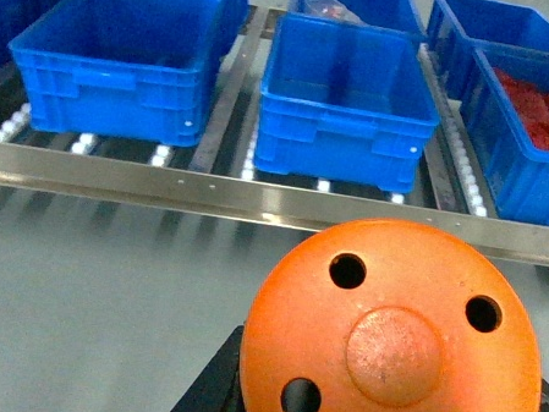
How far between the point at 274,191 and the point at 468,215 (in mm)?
367

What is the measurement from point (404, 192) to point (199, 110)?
43.3cm

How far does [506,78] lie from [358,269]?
131.4cm

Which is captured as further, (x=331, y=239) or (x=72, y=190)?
(x=72, y=190)

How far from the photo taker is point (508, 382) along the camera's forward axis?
67 millimetres

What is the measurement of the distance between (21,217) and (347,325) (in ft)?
4.486

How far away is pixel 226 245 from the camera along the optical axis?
1273 millimetres

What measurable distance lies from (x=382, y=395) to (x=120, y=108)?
3.077 feet

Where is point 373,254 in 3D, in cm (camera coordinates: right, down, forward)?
(1.5, 0.7, 7.3)

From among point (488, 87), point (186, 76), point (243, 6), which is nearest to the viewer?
point (186, 76)

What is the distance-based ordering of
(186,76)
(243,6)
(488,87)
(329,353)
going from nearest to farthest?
(329,353)
(186,76)
(488,87)
(243,6)

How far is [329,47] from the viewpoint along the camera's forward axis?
1200 millimetres

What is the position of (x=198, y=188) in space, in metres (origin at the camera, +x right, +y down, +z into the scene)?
(-0.137, -0.031, 0.912)

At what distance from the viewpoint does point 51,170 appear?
0.920 metres

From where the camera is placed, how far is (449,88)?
4.264 ft

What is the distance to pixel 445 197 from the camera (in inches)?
36.98

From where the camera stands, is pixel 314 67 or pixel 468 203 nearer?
pixel 468 203

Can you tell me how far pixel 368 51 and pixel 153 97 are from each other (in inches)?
22.16

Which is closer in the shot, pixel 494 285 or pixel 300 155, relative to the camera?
pixel 494 285

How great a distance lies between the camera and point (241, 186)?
89.8 cm

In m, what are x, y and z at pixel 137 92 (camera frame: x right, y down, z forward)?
(-0.245, -0.205, 0.904)

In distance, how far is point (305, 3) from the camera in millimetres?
1398

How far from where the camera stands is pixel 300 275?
0.075 m
